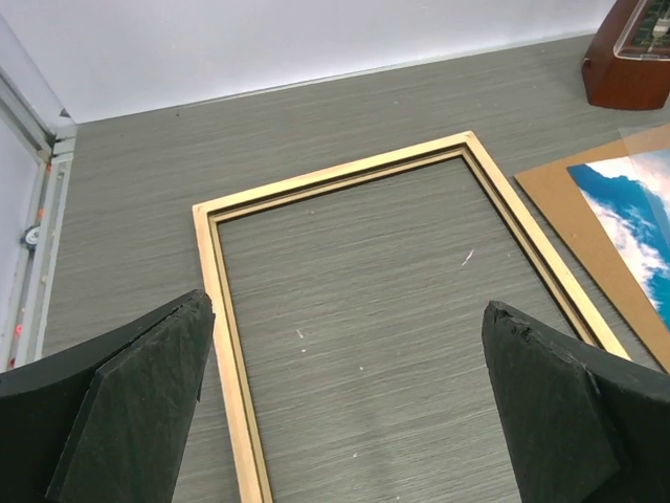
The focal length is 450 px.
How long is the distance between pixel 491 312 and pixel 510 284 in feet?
1.063

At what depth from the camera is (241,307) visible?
1.465ft

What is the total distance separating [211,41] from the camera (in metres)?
0.594

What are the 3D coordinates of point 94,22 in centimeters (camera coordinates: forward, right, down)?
(55.1, -28.7, -27.4)

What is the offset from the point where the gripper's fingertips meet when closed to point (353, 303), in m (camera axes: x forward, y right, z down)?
(0.290, 0.014, 0.032)

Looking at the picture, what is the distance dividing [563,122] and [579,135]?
0.028 meters

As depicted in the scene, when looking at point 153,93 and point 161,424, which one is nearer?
point 161,424

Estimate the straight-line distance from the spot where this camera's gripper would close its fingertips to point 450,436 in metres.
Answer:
0.268

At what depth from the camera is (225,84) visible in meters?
0.644

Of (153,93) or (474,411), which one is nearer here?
(474,411)

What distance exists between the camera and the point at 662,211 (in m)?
0.465

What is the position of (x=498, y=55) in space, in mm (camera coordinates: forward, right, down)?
(649, 240, -288)

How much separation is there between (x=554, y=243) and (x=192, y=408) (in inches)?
16.67

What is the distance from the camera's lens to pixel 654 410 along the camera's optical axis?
63mm

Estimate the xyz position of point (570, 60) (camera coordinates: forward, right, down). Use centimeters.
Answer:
(63.0, 33.8, -27.5)

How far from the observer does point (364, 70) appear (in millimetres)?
650

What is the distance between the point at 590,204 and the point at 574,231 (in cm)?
4.3

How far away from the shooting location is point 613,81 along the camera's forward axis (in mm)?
545

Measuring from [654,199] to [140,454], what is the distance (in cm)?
55.1

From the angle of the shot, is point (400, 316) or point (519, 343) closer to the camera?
point (519, 343)

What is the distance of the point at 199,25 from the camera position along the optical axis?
0.576 m

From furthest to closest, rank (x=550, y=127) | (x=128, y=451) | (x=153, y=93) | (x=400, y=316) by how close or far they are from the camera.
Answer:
(x=153, y=93) > (x=550, y=127) > (x=400, y=316) > (x=128, y=451)

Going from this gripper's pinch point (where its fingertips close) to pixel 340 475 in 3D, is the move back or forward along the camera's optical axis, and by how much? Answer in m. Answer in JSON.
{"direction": "forward", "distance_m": 0.206}

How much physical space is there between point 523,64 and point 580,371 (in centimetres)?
65.9

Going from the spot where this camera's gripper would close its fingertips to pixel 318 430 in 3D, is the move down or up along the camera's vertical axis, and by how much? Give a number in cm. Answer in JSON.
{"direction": "down", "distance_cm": 12.9}

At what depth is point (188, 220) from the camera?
51.7cm

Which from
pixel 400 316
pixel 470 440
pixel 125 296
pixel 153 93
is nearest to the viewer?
pixel 470 440
